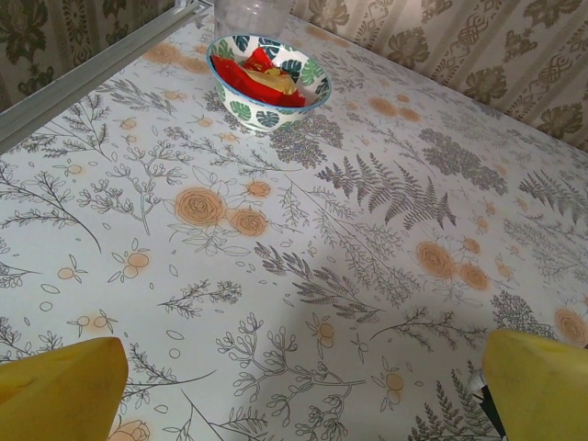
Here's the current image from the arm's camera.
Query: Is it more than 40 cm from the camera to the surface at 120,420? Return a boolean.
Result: false
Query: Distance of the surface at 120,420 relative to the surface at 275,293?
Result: 11.9 cm or so.
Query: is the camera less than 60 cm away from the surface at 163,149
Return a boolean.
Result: true
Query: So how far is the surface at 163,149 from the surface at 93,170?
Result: 5.9 cm or so.
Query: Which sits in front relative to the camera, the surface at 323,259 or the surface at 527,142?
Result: The closer one is the surface at 323,259.
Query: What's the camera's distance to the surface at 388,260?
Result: It's roughly 31.4 cm from the lens.
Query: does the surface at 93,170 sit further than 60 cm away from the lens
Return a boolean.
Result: false
